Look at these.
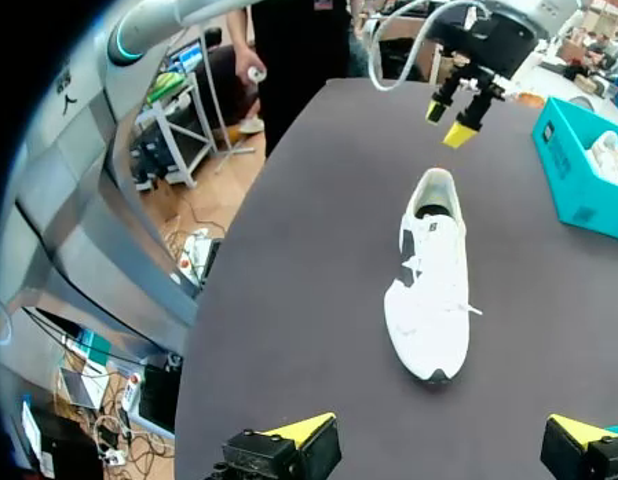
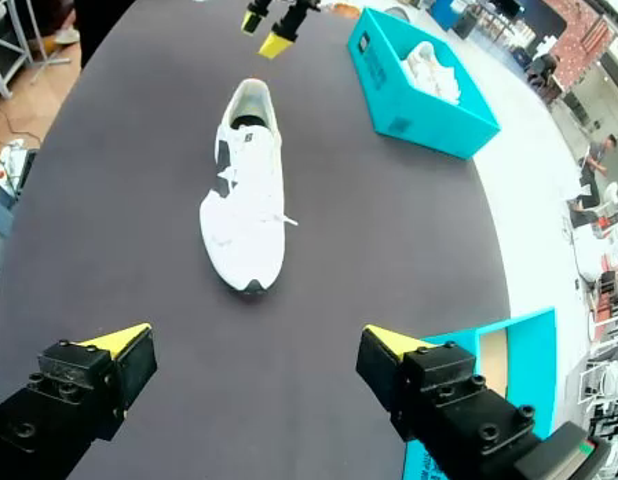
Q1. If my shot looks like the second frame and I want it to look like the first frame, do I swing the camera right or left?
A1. Left.

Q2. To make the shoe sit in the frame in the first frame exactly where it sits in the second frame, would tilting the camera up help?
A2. No.

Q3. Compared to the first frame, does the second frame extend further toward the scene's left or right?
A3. Right.

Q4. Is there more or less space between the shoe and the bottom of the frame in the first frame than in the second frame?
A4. Less.

